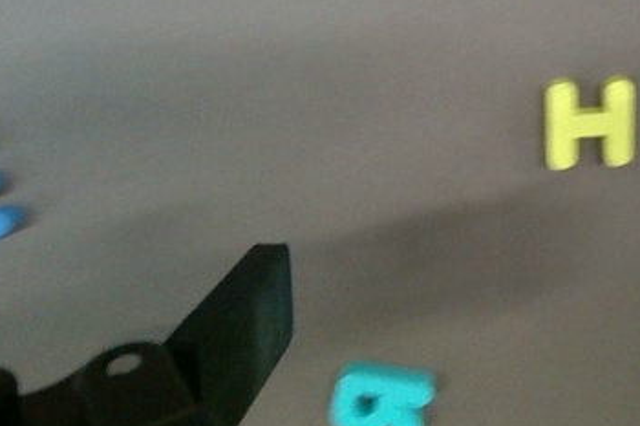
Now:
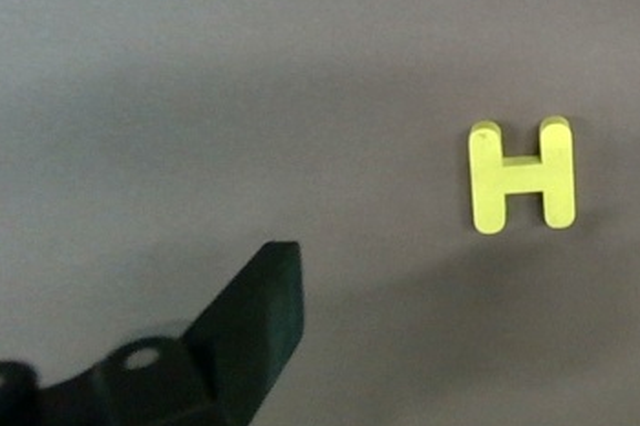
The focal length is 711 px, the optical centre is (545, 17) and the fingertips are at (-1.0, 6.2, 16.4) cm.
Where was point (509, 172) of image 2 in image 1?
[579, 120]
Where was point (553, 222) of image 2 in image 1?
[614, 161]
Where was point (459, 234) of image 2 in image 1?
[533, 171]
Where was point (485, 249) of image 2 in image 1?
[555, 183]
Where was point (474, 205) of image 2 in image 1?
[547, 147]
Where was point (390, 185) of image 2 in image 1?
[477, 129]
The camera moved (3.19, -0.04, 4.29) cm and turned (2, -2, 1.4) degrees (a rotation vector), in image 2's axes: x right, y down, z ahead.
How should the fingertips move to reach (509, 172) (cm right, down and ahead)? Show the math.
Same point in image 1: (579, 120)
Lens distortion: small
Corrected for the turn = (579, 120) rotated by (-2, 2, -1.4) degrees = (607, 145)
Parallax in x = 607 − 509 = 98 px
Pixels from centre = 607 − 545 = 62 px
Depth = (focal length × move right − pixels from centre × move ahead) ÷ parallax = (711 × 3.19 − 62 × 4.29) ÷ 98 = (2268.09 − 265.98) ÷ 98 = 2002.11 ÷ 98 = 20.4 cm
Right of the camera = (x − centre x) × depth ÷ focal length = (509 − 545) × 20.4 ÷ 711 = -1.0 cm
Down from the camera = (y − centre y) × depth ÷ focal length = (172 − 17) × 20.4 ÷ 711 = 4.4 cm
Offset = (right, down, depth) − fingertips = (-1.0, 4.4, 20.4) − (-1.0, 6.2, 16.4) = (0.0, -1.8, 4.0) cm
Between the fingers? no
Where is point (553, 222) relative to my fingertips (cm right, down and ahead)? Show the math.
Same point in image 1: (614, 161)
Lens distortion: small
Corrected for the turn = (614, 161) rotated by (-2, 2, -1.4) degrees = (644, 186)
Parallax in x = 644 − 553 = 91 px
Pixels from centre = 644 − 545 = 99 px
Depth = (focal length × move right − pixels from centre × move ahead) ÷ parallax = (711 × 3.19 − 99 × 4.29) ÷ 91 = (2268.09 − 424.71) ÷ 91 = 1843.38 ÷ 91 = 20.3 cm
Right of the camera = (x − centre x) × depth ÷ focal length = (553 − 545) × 20.3 ÷ 711 = 0.2 cm
Down from the camera = (y − centre y) × depth ÷ focal length = (222 − 17) × 20.3 ÷ 711 = 5.9 cm
Offset = (right, down, depth) − fingertips = (0.2, 5.9, 20.3) − (-1.0, 6.2, 16.4) = (1.2, -0.3, 3.9) cm
Between the fingers? no
